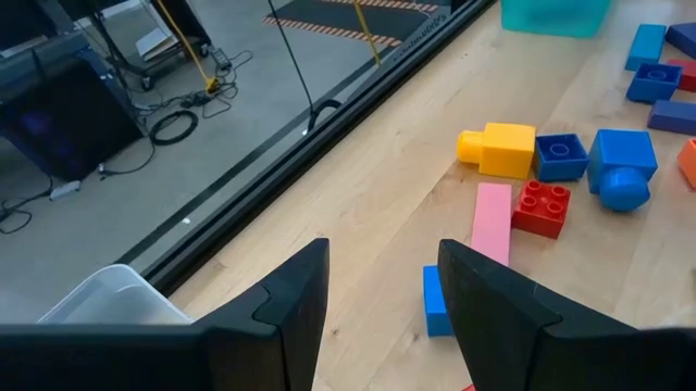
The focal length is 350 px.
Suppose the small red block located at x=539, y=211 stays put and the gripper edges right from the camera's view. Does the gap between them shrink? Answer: Yes.
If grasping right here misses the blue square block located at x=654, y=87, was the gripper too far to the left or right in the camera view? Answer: Left.
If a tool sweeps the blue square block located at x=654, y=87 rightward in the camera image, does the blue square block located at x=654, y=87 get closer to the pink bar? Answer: No.
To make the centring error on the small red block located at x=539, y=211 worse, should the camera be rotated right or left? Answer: Left.
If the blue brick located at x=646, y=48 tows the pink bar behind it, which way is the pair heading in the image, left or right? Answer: Right.
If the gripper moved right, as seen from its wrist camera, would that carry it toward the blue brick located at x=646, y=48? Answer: Yes.
